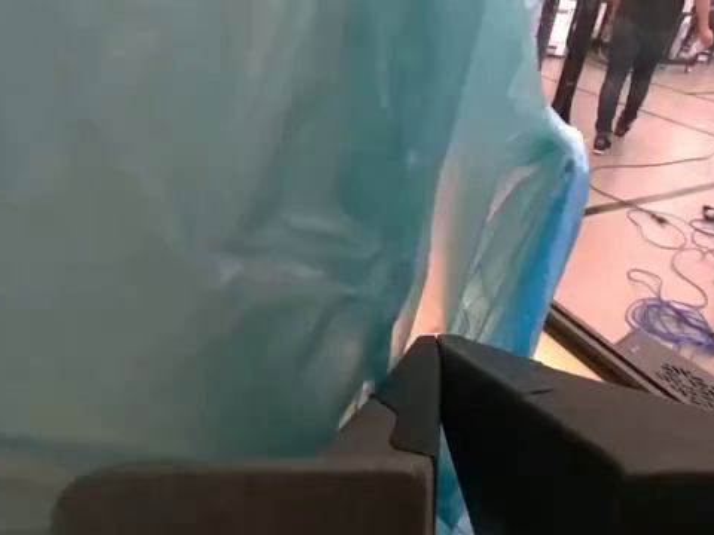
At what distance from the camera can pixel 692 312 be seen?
179.9 cm

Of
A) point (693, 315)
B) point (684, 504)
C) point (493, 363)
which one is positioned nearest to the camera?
point (684, 504)

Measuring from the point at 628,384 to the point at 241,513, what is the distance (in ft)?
1.294

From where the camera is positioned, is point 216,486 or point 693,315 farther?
point 693,315

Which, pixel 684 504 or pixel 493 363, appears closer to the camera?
pixel 684 504

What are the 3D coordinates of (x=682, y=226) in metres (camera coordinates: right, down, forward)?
(1.726, -0.217, 2.436)

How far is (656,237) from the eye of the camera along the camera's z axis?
231.7cm

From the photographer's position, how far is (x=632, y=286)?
1.925 m

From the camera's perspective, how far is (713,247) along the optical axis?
2268 millimetres

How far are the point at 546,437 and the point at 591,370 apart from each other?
0.369 metres

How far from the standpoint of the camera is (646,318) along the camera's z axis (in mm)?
1742

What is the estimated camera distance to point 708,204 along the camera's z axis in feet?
8.871

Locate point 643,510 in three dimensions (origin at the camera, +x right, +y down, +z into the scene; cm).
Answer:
(2.1, 1.8, 3.4)

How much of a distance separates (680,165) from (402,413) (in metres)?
3.964

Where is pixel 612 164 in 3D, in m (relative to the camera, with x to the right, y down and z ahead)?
(1.742, -0.706, 3.173)

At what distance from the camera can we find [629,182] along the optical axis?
2.911m

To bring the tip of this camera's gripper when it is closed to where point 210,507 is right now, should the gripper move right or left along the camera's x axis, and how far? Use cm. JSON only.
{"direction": "left", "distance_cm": 2.9}

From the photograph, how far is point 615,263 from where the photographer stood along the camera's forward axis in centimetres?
206.5

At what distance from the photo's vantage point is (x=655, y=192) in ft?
9.188

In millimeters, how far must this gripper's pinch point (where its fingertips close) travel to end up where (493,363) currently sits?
27

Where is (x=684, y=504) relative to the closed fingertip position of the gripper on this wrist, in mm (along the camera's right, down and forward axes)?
(6, -2, -75)

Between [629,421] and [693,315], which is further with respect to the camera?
[693,315]

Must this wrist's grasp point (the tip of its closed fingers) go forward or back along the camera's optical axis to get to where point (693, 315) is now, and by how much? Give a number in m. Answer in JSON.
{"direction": "forward", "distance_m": 1.673}

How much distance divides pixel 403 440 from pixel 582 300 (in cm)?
196.3

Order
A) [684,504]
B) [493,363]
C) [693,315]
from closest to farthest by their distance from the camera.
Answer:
[684,504], [493,363], [693,315]

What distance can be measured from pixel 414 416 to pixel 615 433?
0.027 metres
